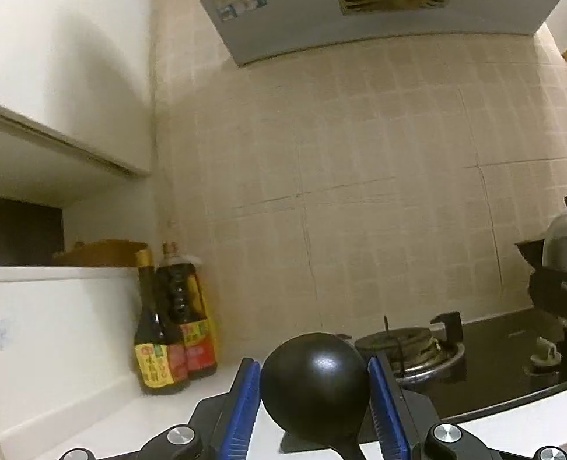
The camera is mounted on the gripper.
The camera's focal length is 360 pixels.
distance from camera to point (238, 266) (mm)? Depth: 858 mm.
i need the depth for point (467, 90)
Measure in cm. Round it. That's 81 cm.
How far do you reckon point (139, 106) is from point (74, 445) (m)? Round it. I get 0.82 m.
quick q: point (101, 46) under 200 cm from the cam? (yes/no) Yes
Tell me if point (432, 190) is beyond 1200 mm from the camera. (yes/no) No
